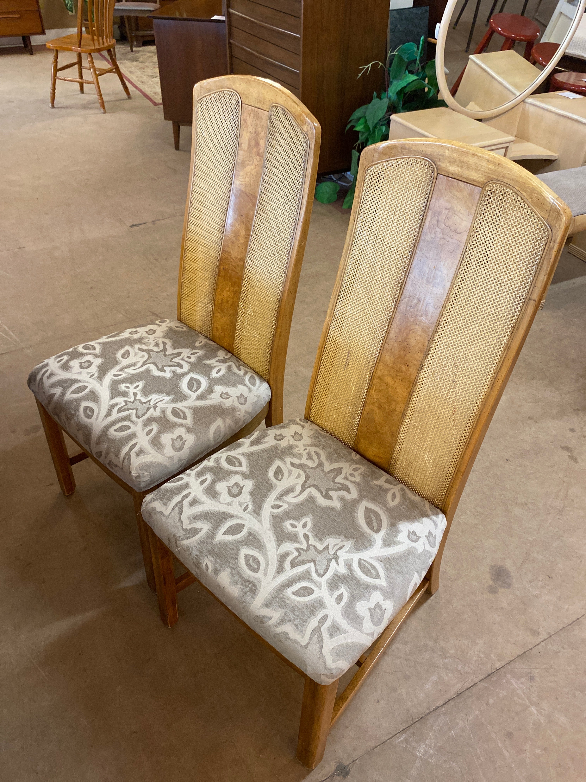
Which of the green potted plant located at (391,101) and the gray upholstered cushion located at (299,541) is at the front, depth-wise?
the gray upholstered cushion

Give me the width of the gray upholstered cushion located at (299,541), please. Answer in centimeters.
43.6 centimeters

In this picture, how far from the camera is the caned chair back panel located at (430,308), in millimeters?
1416 millimeters

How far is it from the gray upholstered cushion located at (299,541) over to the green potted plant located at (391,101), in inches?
83.7 inches

